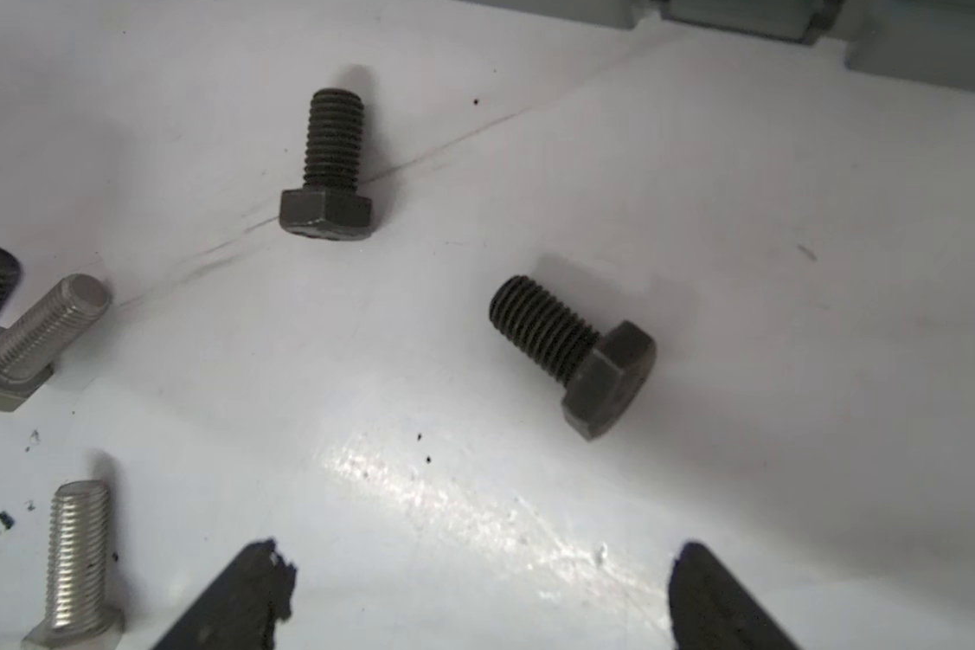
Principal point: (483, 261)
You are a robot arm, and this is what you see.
Question: How far is the screw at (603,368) from the fingertips along the camera's axes (x right, y down, z forward)? Express x, y, z in millimeters as the signed offset from the fingertips to it.
Answer: (26, -28, 15)

